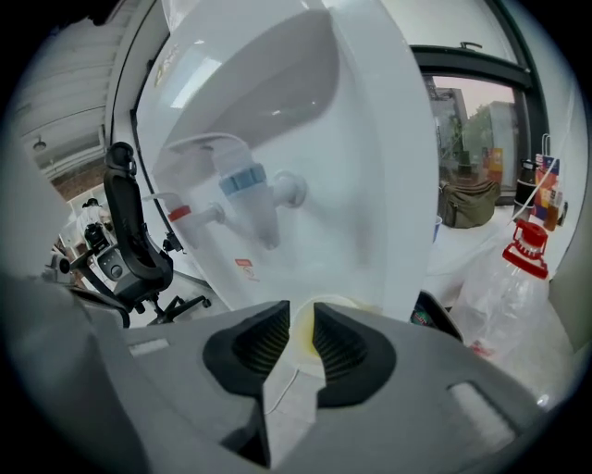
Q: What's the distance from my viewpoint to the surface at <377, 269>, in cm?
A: 10.3 centimeters
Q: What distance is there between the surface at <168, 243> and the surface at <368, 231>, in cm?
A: 174.6 centimeters
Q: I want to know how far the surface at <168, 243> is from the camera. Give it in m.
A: 1.145 meters
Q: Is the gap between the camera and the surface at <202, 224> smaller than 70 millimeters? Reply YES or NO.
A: NO
